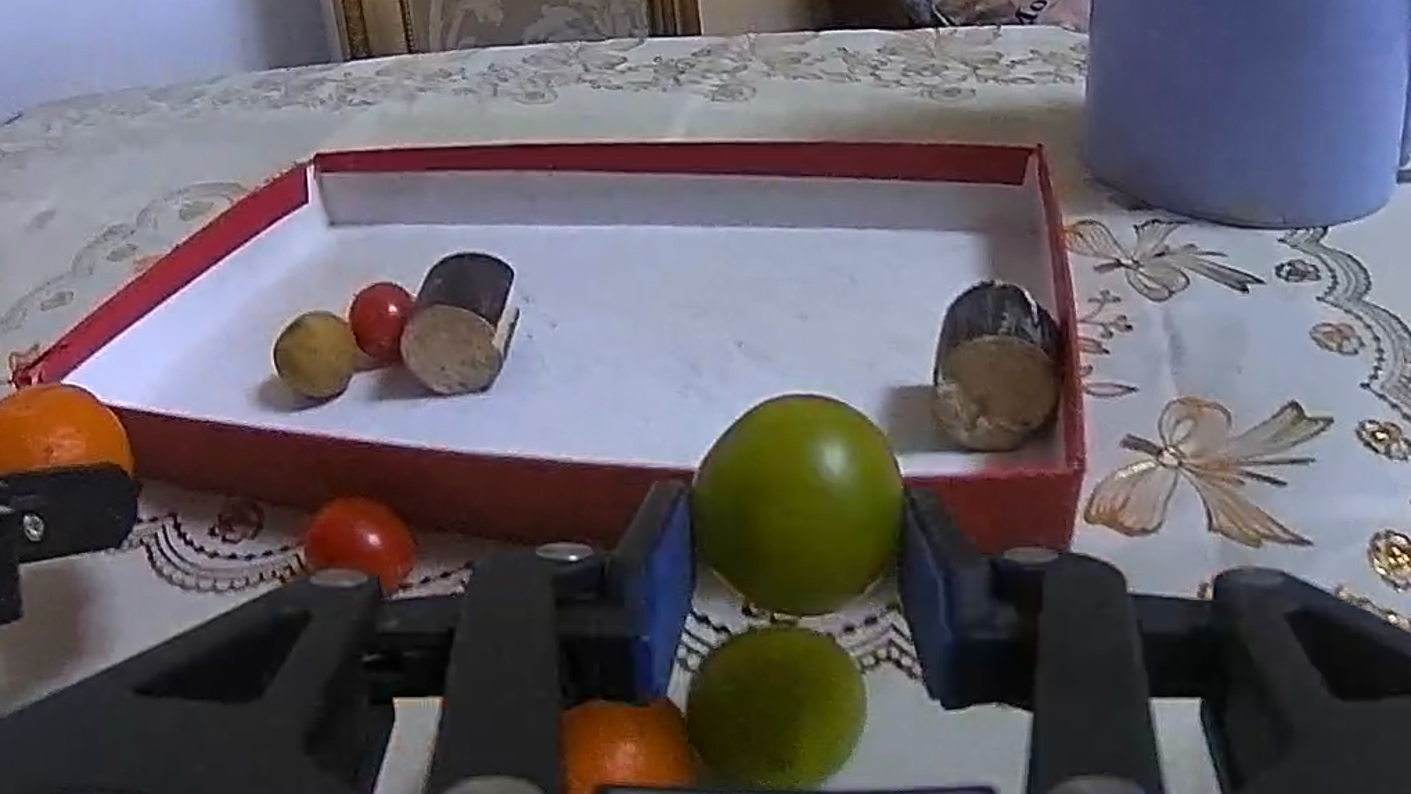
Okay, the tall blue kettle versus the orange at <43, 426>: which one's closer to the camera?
The orange, it seems.

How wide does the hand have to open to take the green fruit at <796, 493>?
About 0.029 m.

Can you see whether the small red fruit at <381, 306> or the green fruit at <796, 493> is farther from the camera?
the small red fruit

